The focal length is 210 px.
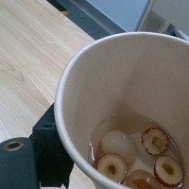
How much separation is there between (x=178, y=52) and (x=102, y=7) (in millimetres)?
1692

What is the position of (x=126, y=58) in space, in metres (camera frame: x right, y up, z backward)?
(0.017, 0.019, -0.104)

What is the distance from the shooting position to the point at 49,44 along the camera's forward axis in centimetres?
39.4

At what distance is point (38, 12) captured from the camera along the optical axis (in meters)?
0.453

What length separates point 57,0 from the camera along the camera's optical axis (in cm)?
174.0

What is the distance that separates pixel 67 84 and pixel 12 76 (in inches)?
10.39

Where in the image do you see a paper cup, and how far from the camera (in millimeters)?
[151,120], 145 millimeters

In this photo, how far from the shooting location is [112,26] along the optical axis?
163.1 centimetres

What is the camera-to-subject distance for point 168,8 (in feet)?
4.240

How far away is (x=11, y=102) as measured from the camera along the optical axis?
291 mm

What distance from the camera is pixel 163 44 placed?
0.302 feet

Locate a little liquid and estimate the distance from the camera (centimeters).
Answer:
[123, 124], 14.5 centimeters

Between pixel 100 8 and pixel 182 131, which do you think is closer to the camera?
pixel 182 131

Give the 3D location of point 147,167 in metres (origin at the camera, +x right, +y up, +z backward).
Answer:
(0.032, -0.045, -0.122)

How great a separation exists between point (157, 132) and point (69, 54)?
0.286 metres

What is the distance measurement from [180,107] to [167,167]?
3.5cm

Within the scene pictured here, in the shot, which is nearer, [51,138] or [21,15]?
[51,138]

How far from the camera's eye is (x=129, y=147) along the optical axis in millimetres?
128

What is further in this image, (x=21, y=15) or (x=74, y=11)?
(x=74, y=11)
